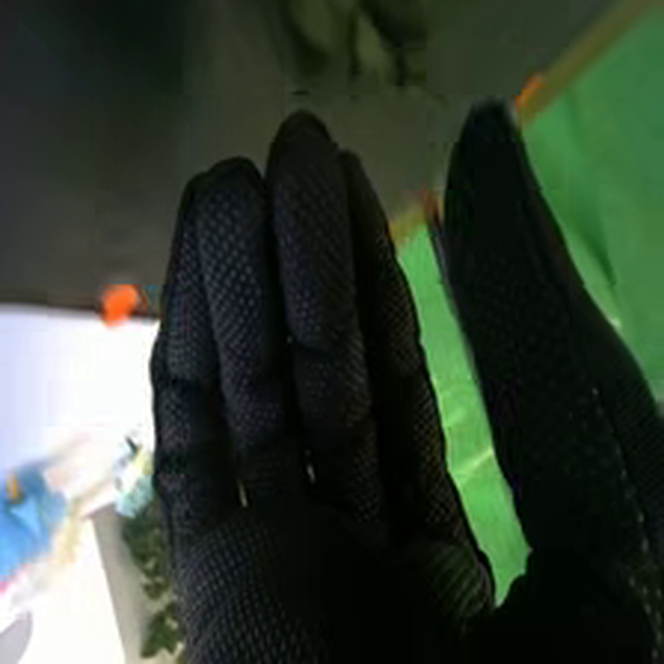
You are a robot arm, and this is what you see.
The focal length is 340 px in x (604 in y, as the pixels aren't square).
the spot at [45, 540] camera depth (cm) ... 21.5
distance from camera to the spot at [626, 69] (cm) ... 113.7
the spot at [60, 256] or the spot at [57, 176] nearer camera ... spot at [57, 176]
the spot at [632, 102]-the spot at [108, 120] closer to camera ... spot at [108, 120]
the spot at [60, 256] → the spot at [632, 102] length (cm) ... 156.3
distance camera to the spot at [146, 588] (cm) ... 285.0
